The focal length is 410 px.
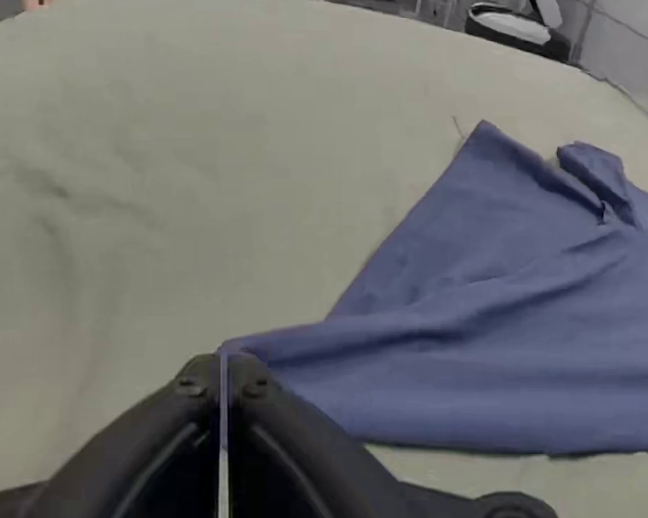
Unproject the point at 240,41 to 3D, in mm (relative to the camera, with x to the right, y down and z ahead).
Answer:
(-125, -350, 582)

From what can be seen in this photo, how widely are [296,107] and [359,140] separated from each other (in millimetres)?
89

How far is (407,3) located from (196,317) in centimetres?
393.5

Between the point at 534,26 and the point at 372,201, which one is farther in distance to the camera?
the point at 534,26

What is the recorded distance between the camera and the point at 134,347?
0.665 ft

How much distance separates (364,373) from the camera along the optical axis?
0.214m

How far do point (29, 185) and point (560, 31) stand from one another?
295.9cm

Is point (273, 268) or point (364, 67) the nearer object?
point (273, 268)

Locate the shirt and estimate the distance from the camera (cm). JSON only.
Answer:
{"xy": [540, 323], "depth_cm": 26.2}

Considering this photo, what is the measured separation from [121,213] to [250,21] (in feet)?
1.970

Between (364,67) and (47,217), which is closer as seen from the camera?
(47,217)

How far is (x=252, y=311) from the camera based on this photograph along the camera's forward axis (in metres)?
0.239

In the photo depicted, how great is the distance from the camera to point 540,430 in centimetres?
21.0

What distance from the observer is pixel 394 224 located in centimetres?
32.4

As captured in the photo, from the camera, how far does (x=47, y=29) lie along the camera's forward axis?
0.541 m

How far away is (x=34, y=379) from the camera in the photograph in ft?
0.566

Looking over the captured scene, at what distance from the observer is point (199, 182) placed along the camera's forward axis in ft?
1.021

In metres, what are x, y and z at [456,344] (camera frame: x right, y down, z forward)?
(0.079, 0.052, 0.237)
